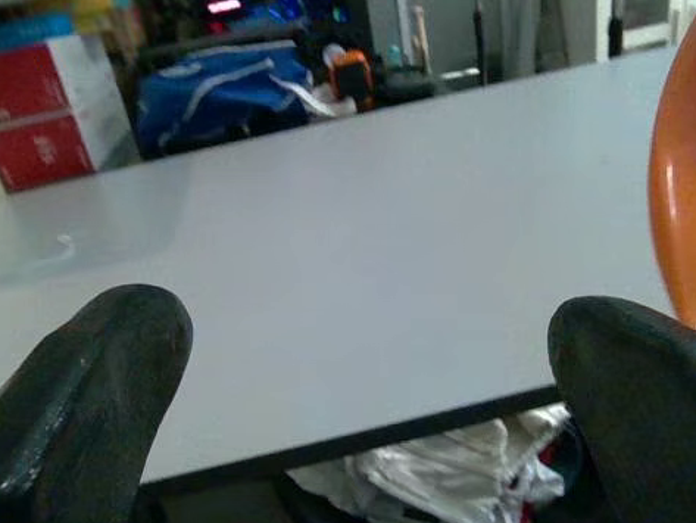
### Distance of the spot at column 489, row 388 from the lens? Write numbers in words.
Twenty-nine centimetres.

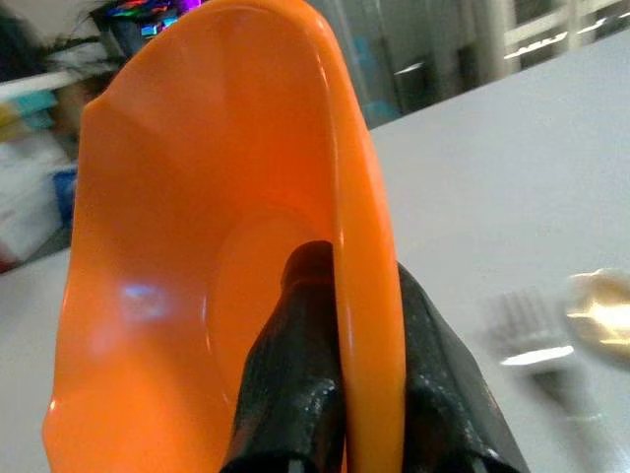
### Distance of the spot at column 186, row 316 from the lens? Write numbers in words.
Eighteen centimetres.

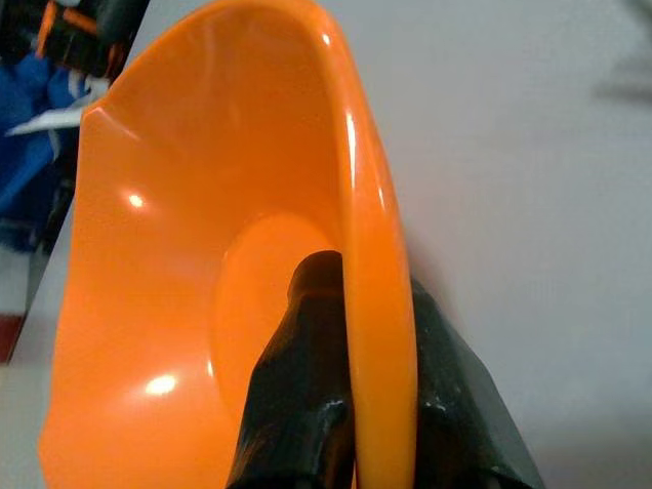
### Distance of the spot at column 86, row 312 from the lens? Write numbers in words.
Eighteen centimetres.

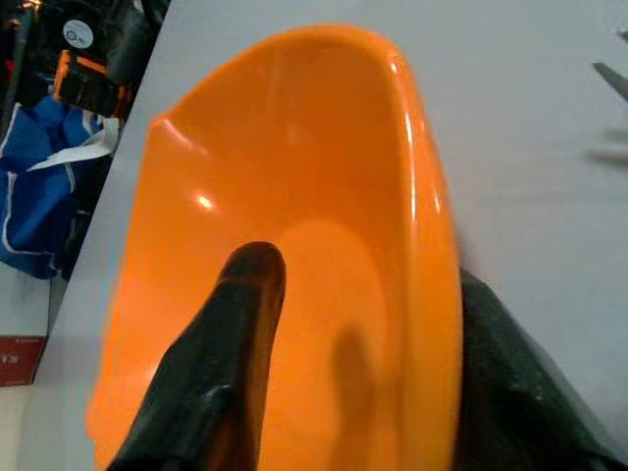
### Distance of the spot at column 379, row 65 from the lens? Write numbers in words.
Nine centimetres.

